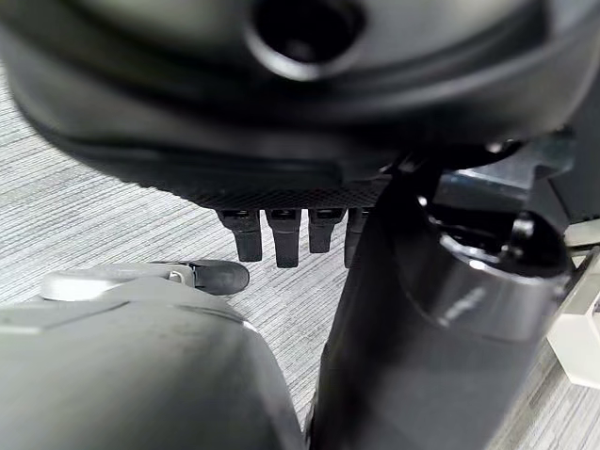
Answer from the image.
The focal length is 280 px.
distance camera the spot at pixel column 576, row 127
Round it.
0.08 meters or so.
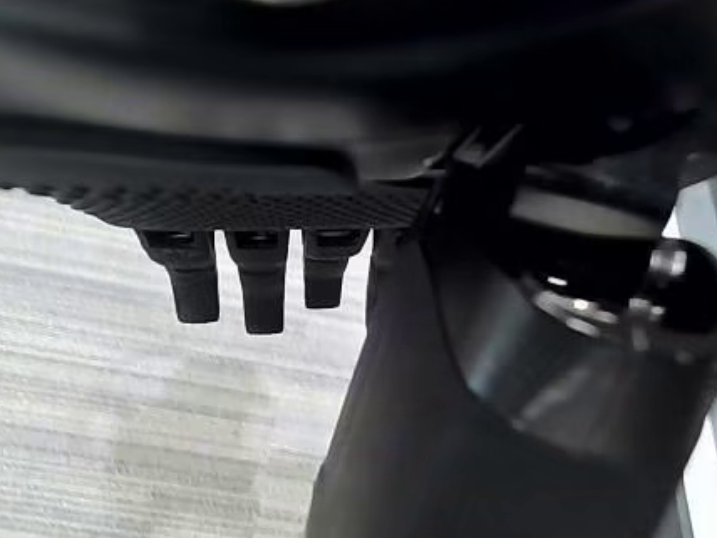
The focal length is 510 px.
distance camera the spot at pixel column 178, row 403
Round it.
0.55 meters or so.
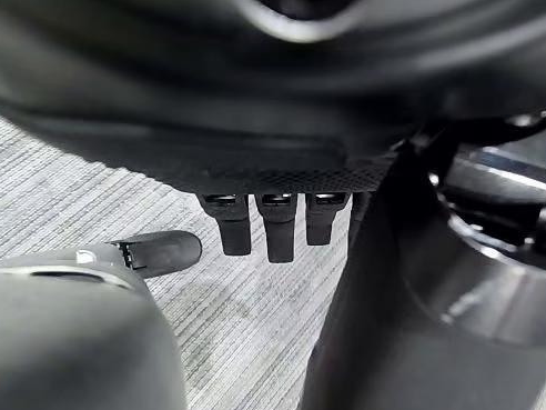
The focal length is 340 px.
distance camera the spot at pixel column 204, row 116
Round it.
0.06 meters or so.
